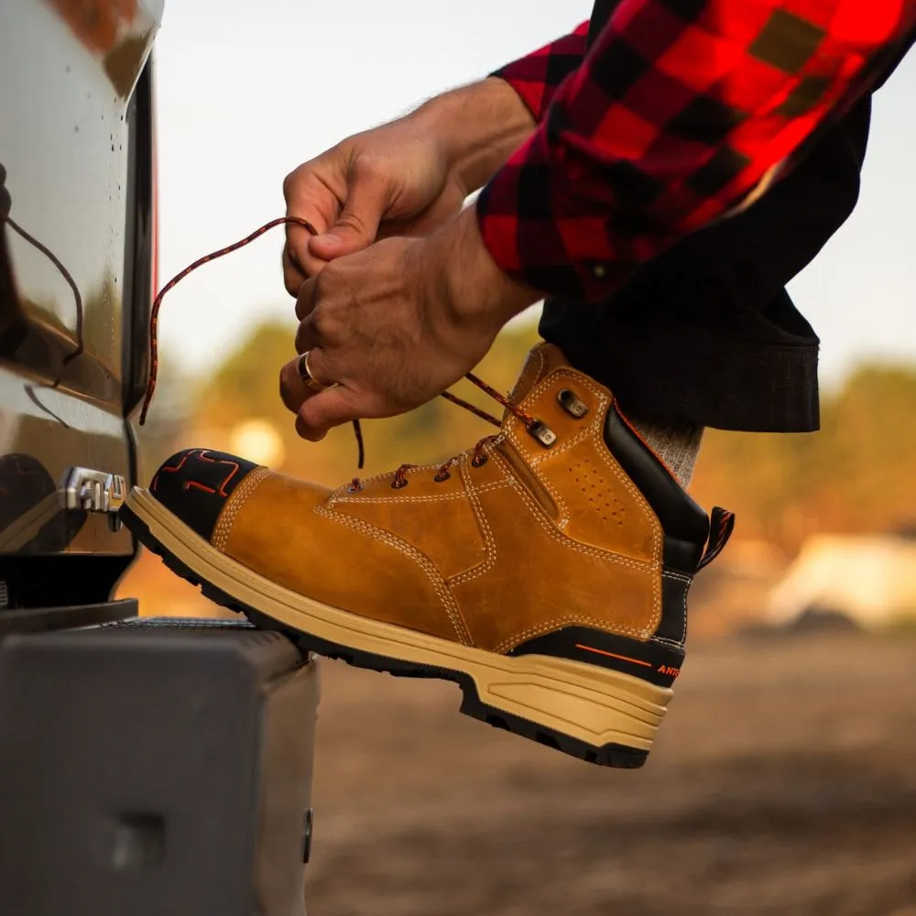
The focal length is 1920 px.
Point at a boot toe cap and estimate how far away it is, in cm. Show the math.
Position in the image: (199, 485)
Opposite edges: (162, 504), (254, 462)
Size in pixels = √((254 − 162)² + (504 − 462)²) = 101 px
True size ≈ 5.4 cm
Depth = focal length × true size / size in pixels = 1920 × 5.4 / 101 = 102.7 cm
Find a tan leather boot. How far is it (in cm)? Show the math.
Position in the image: (471, 564)
Opposite edges: (123, 514), (686, 592)
Size in pixels = √((686 − 123)² + (592 − 514)²) = 568 px
True size ≈ 29.6 cm
Depth = focal length × true size / size in pixels = 1920 × 29.6 / 568 = 100.1 cm
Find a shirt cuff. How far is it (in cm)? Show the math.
Position in the image: (545, 70)
Opposite edges: (518, 94), (587, 32)
Size in pixels = √((587 − 518)² + (94 − 32)²) = 93 px
True size ≈ 5.6 cm
Depth = focal length × true size / size in pixels = 1920 × 5.6 / 93 = 115.6 cm
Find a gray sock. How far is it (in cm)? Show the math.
Position in the image: (672, 444)
Opposite edges: (630, 417), (692, 464)
Size in pixels = √((692 − 630)² + (464 − 417)²) = 78 px
True size ≈ 4.2 cm
Depth = focal length × true size / size in pixels = 1920 × 4.2 / 78 = 103.4 cm
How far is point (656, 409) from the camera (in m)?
0.986
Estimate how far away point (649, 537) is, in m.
0.995
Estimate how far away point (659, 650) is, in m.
1.001
